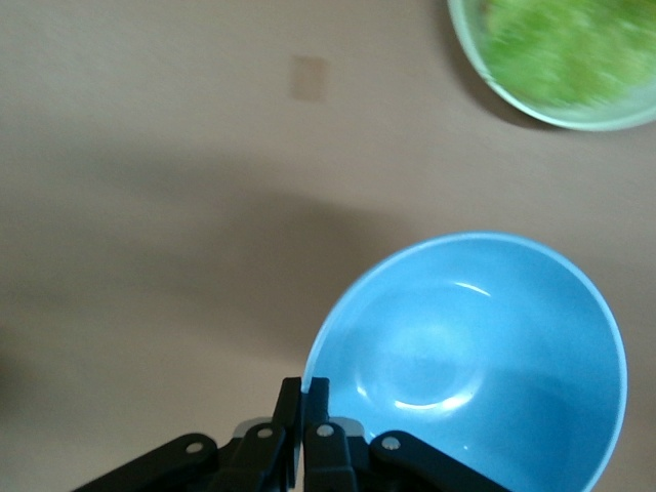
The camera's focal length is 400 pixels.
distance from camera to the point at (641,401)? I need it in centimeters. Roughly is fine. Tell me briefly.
The point at (641,401) appears at a camera distance of 34 cm.
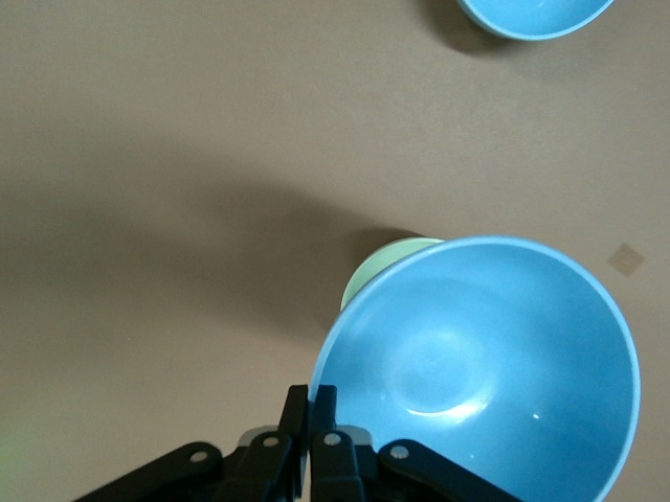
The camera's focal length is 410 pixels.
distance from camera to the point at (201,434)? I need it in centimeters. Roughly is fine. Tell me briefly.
The point at (201,434) appears at a camera distance of 45 cm.
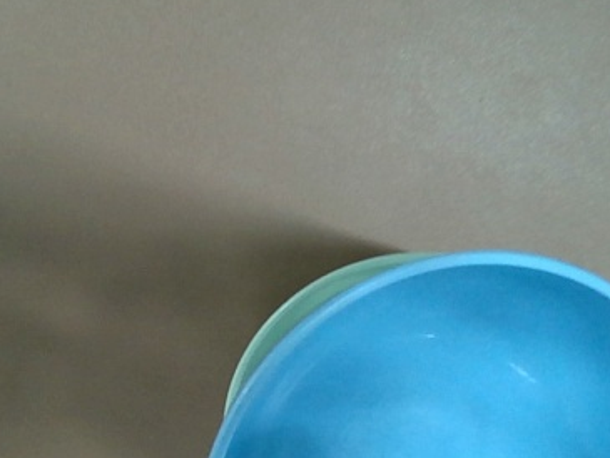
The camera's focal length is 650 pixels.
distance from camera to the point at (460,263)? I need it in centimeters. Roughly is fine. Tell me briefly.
The point at (460,263) appears at a camera distance of 14 cm.
